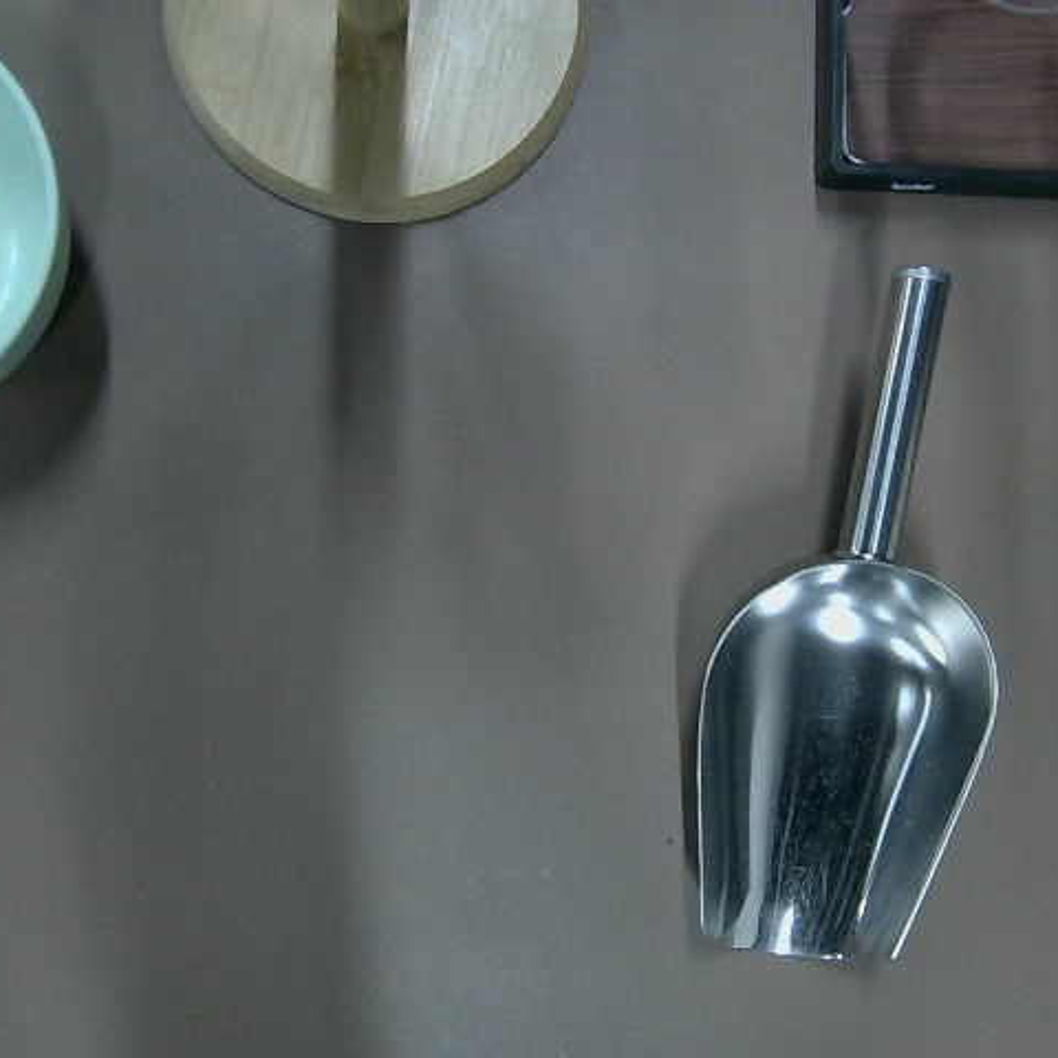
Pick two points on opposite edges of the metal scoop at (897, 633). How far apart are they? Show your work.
True span ≈ 7.8 cm
Edge pixels: (774, 584), (995, 672)
Span in the image = sqrt((995 - 774)^2 + (672 - 584)^2) = 238 px
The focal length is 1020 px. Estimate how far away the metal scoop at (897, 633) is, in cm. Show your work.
Distance from the camera = focal length * true span / span in the image = 1020 * 7.8 / 238 = 33.4 cm
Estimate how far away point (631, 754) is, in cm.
36.4
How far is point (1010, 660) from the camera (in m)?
0.377
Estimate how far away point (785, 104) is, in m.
0.378
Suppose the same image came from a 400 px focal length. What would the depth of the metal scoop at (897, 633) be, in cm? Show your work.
Distance from the camera = focal length * true span / span in the image = 400 * 7.8 / 238 = 13.1 cm
